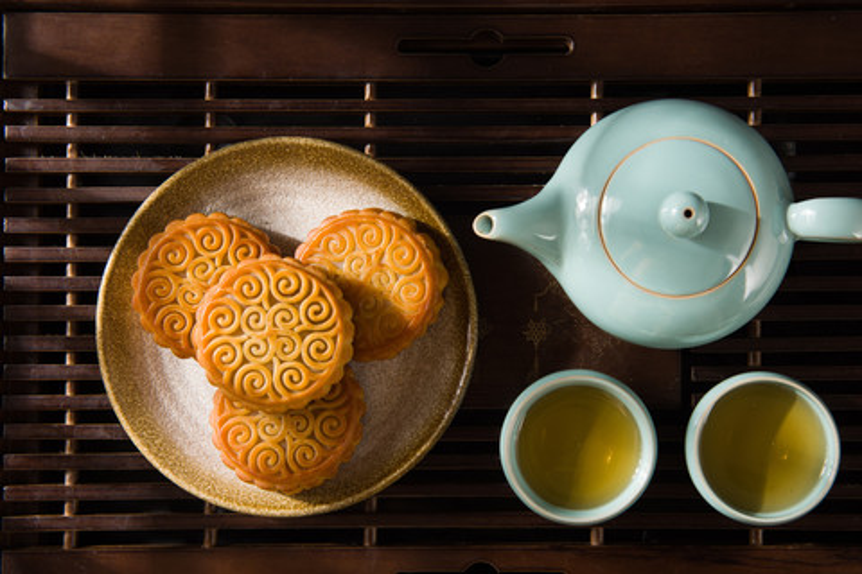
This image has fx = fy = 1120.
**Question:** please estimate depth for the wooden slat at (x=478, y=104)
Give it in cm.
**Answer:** 54.1

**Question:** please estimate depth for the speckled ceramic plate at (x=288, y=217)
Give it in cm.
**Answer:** 53.6

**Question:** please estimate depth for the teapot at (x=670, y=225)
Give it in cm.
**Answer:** 42.9

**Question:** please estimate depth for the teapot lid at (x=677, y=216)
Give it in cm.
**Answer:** 42.6

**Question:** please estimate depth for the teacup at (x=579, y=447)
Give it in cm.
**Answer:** 52.6

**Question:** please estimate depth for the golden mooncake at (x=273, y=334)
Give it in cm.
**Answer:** 49.1

